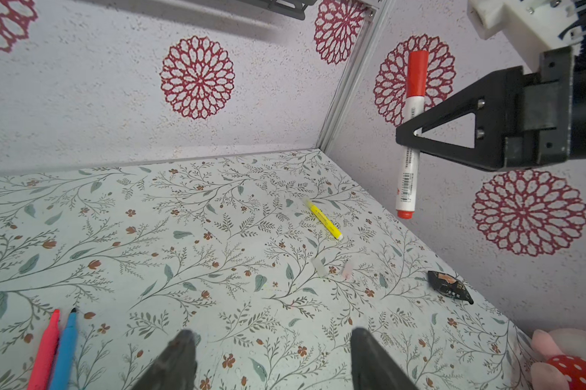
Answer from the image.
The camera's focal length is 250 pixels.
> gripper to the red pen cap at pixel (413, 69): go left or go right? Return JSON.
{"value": "right"}
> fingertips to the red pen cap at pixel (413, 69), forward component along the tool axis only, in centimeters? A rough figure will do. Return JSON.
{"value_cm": 20}
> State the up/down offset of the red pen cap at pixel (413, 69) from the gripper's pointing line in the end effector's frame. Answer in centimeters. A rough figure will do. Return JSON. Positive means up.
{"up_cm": 8}
